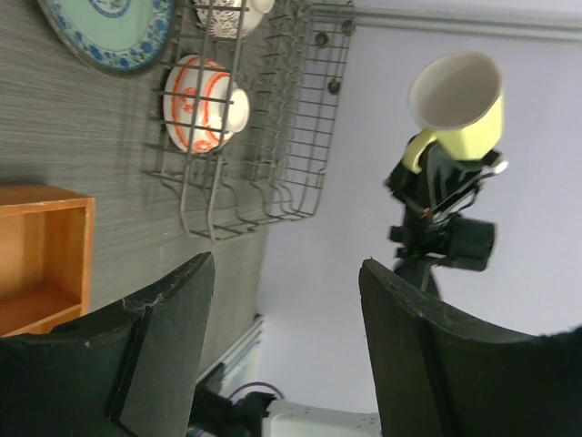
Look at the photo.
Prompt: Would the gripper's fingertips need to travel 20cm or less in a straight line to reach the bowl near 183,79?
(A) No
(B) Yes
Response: A

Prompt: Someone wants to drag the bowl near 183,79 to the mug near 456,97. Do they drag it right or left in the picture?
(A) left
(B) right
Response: B

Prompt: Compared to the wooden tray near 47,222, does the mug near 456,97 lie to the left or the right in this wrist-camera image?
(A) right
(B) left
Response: A

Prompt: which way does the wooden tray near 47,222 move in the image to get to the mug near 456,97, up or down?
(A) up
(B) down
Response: A

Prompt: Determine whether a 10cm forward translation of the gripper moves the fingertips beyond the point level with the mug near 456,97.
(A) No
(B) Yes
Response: A

